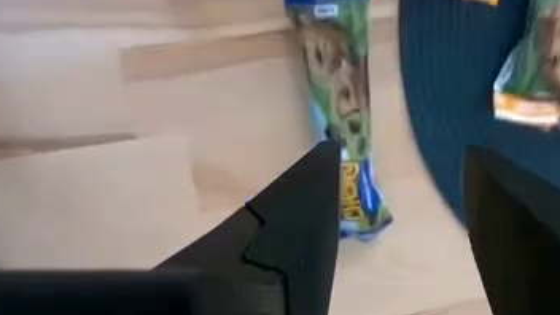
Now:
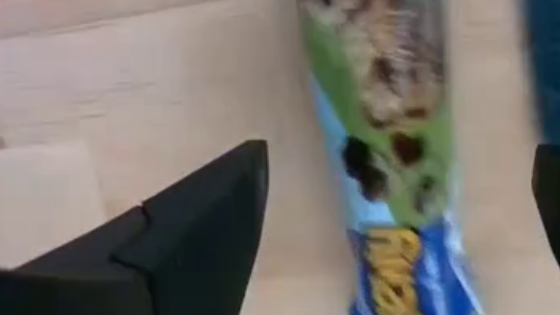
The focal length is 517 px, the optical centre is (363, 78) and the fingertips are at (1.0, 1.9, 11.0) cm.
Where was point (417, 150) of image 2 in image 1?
[357, 127]
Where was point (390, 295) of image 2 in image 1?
[347, 192]
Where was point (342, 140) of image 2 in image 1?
[325, 124]
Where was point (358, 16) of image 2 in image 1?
[334, 71]
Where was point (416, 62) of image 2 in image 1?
[357, 89]
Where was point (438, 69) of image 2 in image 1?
[365, 91]
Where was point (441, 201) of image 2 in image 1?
[367, 149]
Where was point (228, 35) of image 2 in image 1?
[263, 77]
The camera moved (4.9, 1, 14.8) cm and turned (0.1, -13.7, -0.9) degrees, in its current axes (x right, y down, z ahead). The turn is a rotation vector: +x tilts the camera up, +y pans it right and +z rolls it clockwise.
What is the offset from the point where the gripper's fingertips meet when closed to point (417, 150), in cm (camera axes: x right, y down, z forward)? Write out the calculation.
Same point in image 1: (357, 127)
Lens distortion: small
Corrected for the turn = (357, 127) rotated by (-0.1, 13.7, 0.9) degrees = (482, 130)
Disparity in x = 482 - 417 = 65 px
Pixels from centre = 482 - 363 = 119 px
Depth = (focal length * move right - pixels from centre * move ahead) / disparity = (517 * 4.9 - 119 * 14.8) / 65 = (2533.3 - 1761.2) / 65 = 772.1 / 65 = 11.9 cm
Right of the camera = (x - centre x) * depth / focal length = (417 - 363) * 11.9 / 517 = 1.2 cm
Down from the camera = (y - centre y) * depth / focal length = (150 - 78) * 11.9 / 517 = 1.7 cm
Offset = (right, down, depth) - fingertips = (1.2, 1.7, 11.9) - (1.0, 1.9, 11.0) = (0.2, -0.2, 0.9) cm
Would the fingertips close on that exact spot? maybe
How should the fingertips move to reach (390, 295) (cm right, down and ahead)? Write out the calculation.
Same point in image 1: (347, 192)
Lens distortion: small
Corrected for the turn = (347, 192) rotated by (-0.1, 13.7, 0.9) degrees = (470, 196)
Disparity in y = 196 - 295 = -99 px
Pixels from centre = 196 - 78 = 118 px
Depth = (focal length * move down - pixels from centre * move ahead) / disparity = (517 * 1 - 118 * 14.8) / (-99) = (517 - 1746.4) / (-99) = -1229.4 / (-99) = 12.4 cm
Right of the camera = (x - centre x) * depth / focal length = (390 - 363) * 12.4 / 517 = 0.6 cm
Down from the camera = (y - centre y) * depth / focal length = (295 - 78) * 12.4 / 517 = 5.2 cm
Offset = (right, down, depth) - fingertips = (0.6, 5.2, 12.4) - (1.0, 1.9, 11.0) = (-0.4, 3.3, 1.4) cm
Would the fingertips close on that exact spot? no
